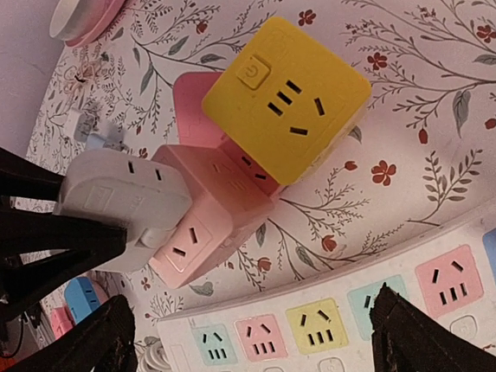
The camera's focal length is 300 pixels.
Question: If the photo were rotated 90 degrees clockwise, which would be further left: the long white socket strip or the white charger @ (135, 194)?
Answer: The long white socket strip

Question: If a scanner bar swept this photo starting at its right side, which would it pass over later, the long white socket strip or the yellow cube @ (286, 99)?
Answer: The yellow cube

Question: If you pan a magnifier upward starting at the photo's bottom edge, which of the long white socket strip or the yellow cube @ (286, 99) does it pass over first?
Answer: The long white socket strip

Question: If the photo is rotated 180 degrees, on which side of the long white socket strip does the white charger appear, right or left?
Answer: Right

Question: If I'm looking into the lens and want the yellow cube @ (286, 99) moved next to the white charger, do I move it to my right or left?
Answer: Right

